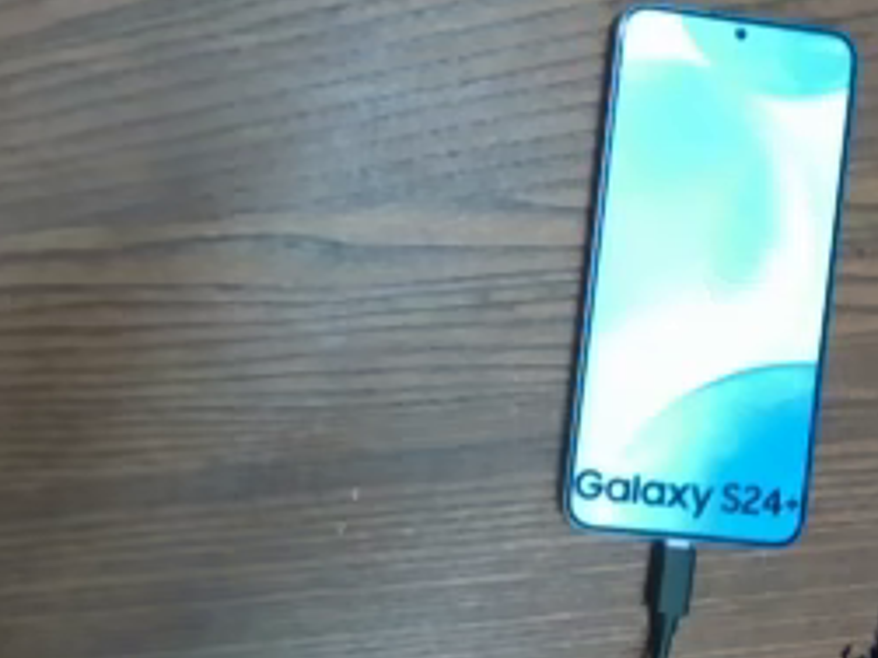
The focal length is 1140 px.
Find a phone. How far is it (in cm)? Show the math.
Location: (732, 85)
Edges: (681, 536), (738, 17)
Span in the image = sqrt((738 - 681)^2 + (536 - 17)^2) = 522 px
Actual span: about 15.6 cm
Distance = focal length * actual span / span in the image = 1140 * 15.6 / 522 = 34.1 cm
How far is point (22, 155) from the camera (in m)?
0.328
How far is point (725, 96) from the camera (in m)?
0.340
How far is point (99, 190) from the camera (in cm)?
33.1
